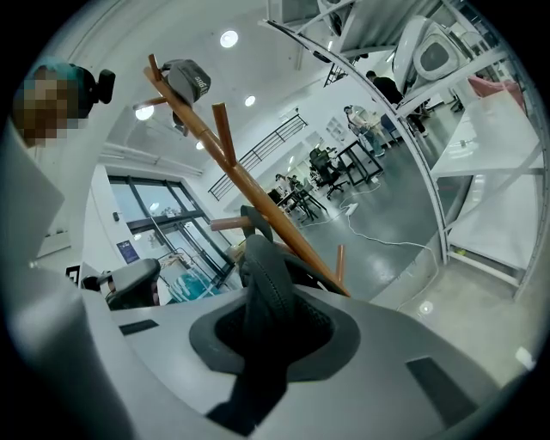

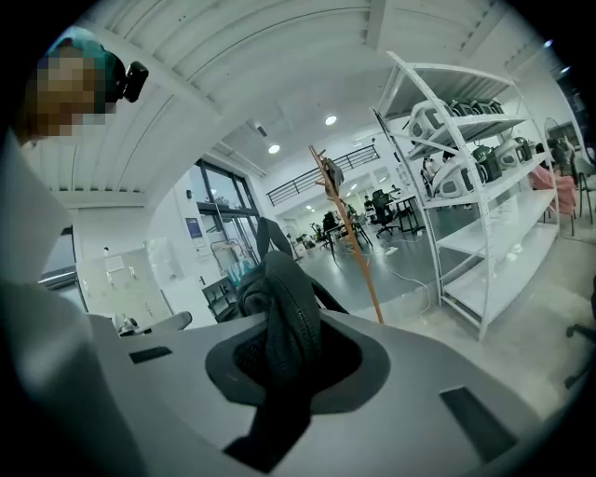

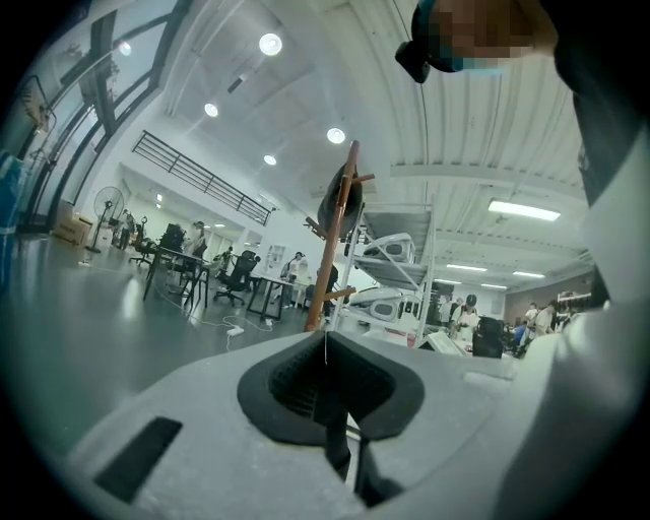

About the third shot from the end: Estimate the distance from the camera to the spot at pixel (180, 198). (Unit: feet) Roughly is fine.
14 feet
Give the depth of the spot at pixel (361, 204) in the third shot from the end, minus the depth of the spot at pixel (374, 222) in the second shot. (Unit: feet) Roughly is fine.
-6 feet
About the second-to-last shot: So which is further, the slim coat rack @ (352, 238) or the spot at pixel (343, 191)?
the spot at pixel (343, 191)
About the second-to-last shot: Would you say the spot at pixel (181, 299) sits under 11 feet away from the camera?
yes
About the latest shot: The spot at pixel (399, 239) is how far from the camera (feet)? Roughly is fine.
3 feet
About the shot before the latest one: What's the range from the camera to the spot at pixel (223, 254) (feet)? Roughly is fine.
11 feet
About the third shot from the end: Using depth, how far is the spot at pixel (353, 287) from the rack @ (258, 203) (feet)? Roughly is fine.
3 feet
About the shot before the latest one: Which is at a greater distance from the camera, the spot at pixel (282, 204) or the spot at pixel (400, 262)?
the spot at pixel (282, 204)
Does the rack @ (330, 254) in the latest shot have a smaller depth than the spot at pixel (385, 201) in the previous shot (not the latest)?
yes
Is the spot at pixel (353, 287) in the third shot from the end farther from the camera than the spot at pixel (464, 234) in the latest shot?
no
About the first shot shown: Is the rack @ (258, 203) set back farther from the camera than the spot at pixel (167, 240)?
no
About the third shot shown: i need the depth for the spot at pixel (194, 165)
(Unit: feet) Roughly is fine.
12 feet
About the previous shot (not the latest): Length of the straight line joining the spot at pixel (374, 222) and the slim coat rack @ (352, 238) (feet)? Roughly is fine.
10 feet
